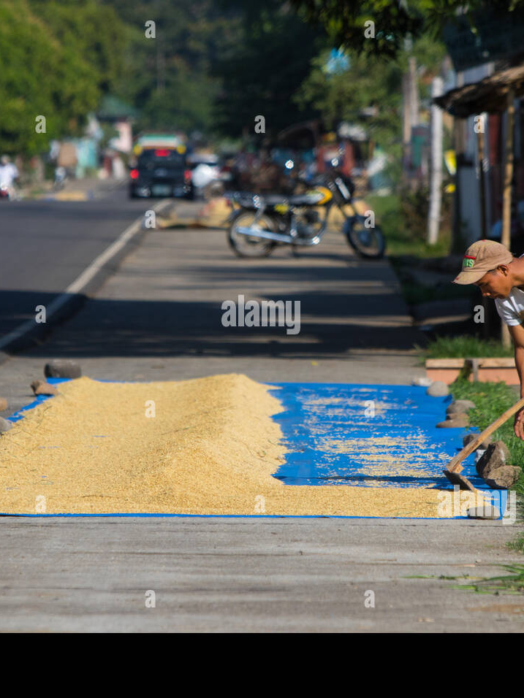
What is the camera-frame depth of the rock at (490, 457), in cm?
1396.9
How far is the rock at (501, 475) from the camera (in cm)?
1372.9
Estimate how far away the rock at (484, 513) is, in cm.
1253.6
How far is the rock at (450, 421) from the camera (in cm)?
1758.7
